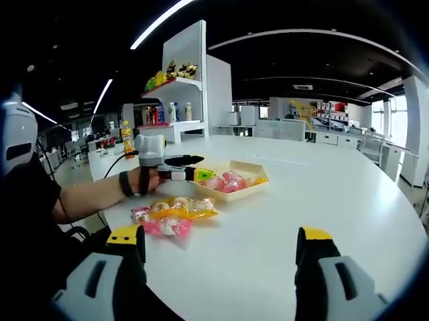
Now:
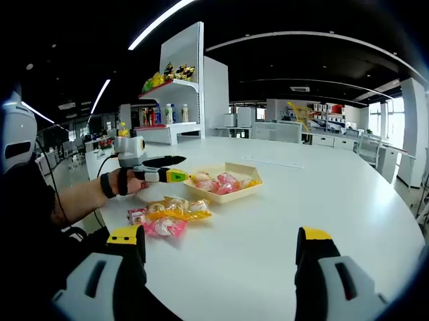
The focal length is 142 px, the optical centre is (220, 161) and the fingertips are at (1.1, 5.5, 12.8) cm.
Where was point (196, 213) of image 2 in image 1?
[202, 212]
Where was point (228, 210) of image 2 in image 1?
[234, 209]
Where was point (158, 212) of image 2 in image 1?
[162, 212]
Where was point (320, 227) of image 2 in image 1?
[321, 227]
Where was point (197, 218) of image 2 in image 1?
[202, 217]
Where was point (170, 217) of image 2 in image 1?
[175, 216]
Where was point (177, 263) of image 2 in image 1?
[182, 264]
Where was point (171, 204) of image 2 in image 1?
[176, 203]
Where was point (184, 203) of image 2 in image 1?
[189, 202]
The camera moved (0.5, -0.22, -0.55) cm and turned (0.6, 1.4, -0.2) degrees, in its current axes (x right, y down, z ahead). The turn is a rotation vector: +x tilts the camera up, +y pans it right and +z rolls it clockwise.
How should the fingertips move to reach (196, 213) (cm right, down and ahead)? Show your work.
In image 1: (202, 212)
Lens distortion: small
Without the rotation = (202, 212) rotated by (-0.6, -1.4, 0.2) degrees = (198, 214)
Shift in x = 198 - 196 = 2 px, too small to triangulate
Depth by eye ≈ 24.8 cm
Right of the camera ≈ -4.4 cm
Down from the camera ≈ 9.8 cm
From the fingertips = (right, down, depth) - fingertips = (-4.4, 9.8, 24.8) - (1.1, 5.5, 12.8) = (-5.5, 4.3, 12.0) cm
If I closed now, would that point be between the fingertips? no
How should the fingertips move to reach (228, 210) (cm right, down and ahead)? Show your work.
In image 1: (234, 209)
Lens distortion: small
Without the rotation = (234, 209) rotated by (-0.6, -1.4, 0.2) degrees = (230, 211)
Shift in x = 230 - 228 = 2 px, too small to triangulate
Depth by eye ≈ 28.3 cm
Right of the camera ≈ 1.7 cm
Down from the camera ≈ 10.5 cm
From the fingertips = (right, down, depth) - fingertips = (1.7, 10.5, 28.3) - (1.1, 5.5, 12.8) = (0.6, 5.0, 15.5) cm
If I closed now, would that point be between the fingertips? no
